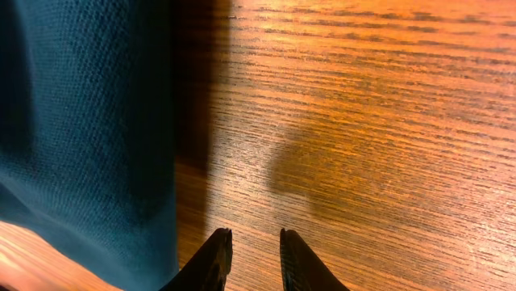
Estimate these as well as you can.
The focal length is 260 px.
Ignoring sideways offset, the blue cloth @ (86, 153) is ahead of the fingertips along the tool axis by 0.8 centimetres.
The side-to-side move that centers the gripper on the blue cloth is 5.8 centimetres left.
Looking through the wrist camera, the vertical separation between the gripper's forward line and the blue cloth is 3.1 centimetres up.
